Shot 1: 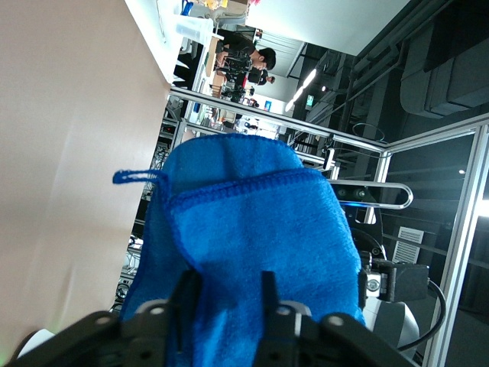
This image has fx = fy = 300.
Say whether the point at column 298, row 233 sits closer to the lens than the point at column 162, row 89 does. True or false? true
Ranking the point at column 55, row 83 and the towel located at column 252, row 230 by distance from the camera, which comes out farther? the point at column 55, row 83
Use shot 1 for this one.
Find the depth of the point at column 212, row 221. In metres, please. 0.160 meters
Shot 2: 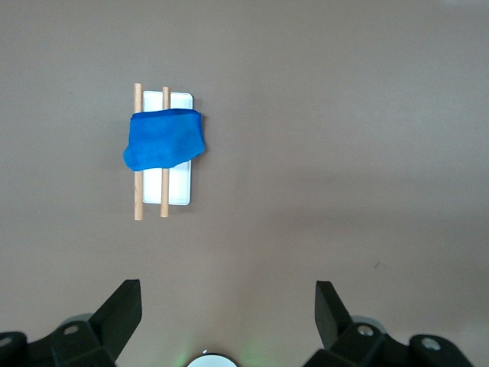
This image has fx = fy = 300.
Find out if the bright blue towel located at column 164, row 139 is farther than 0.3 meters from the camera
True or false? true
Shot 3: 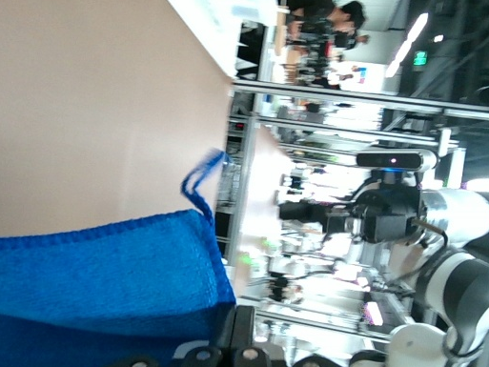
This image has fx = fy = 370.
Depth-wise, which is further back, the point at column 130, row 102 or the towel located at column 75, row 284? the point at column 130, row 102
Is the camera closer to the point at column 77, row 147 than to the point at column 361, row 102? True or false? true
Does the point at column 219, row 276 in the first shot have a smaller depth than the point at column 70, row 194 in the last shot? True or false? true
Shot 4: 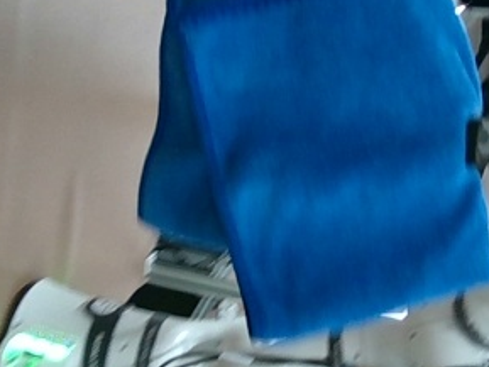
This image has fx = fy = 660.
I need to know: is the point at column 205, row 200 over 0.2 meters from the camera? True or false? true
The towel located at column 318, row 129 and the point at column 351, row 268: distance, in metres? 0.055 meters
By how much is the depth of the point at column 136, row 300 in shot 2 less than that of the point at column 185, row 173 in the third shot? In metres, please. 1.055 meters
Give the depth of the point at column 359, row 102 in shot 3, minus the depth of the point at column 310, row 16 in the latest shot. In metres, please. 1.142 meters
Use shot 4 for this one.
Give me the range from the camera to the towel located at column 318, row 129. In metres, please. 0.254 meters
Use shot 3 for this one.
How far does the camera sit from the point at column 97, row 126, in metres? 0.720 meters
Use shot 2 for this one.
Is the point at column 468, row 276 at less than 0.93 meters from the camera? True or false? true
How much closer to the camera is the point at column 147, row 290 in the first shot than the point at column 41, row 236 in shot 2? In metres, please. 0.517 meters
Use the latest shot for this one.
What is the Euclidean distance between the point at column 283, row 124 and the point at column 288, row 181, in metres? 0.022 meters
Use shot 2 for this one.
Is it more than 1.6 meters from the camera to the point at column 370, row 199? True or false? false
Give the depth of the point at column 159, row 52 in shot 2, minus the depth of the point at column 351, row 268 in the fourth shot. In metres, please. 0.364 meters
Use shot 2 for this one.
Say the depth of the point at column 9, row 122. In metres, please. 0.631 meters
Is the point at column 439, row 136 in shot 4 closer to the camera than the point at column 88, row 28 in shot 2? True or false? true
